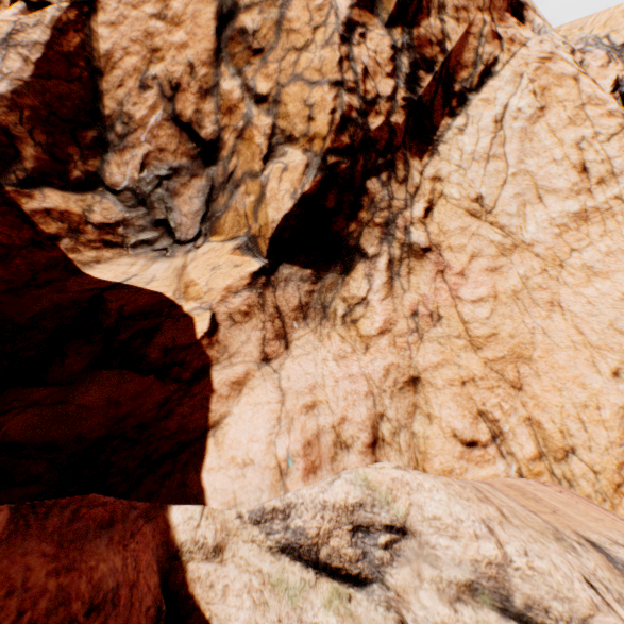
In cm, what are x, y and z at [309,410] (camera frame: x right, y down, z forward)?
(-5, 236, 824)

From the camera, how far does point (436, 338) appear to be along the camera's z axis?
10294 millimetres

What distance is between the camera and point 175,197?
12.5 meters

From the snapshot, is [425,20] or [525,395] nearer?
[525,395]

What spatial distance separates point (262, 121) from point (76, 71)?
24.0ft

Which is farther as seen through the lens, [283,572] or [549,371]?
[549,371]

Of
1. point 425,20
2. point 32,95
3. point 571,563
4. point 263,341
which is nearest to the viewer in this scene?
point 571,563

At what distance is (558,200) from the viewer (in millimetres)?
12575

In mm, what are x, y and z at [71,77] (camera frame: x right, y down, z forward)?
(-8525, -8347, 11911)

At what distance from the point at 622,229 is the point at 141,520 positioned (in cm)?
1663

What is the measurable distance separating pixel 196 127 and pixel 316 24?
16.9 feet

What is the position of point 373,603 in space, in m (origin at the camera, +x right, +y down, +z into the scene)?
(0.96, 4.54, 5.43)

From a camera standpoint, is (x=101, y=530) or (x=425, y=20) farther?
(x=425, y=20)

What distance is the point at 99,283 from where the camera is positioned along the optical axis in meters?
10.2

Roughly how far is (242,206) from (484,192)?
344 inches

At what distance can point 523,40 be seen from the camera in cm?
1389

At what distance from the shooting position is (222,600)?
193 inches

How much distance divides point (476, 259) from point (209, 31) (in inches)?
472

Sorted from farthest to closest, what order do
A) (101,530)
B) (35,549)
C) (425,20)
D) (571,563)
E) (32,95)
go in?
1. (425,20)
2. (32,95)
3. (571,563)
4. (101,530)
5. (35,549)

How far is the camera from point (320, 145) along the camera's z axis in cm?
1016

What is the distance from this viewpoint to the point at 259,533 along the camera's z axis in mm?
5628

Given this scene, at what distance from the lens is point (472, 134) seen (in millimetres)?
12631

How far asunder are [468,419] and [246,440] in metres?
6.03
